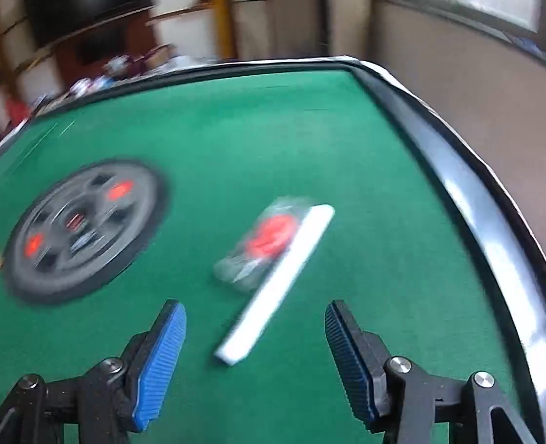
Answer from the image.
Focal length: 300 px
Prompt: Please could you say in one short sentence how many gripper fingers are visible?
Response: There are two gripper fingers visible.

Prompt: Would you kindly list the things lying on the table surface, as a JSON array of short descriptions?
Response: ["white stick", "clear packet with something red inside", "round grey object with red and black spots"]

Prompt: i need the depth for the point at (208, 60)
Response: Around 205.8 centimetres.

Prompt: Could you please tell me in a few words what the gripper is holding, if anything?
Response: Nothing; it is empty.

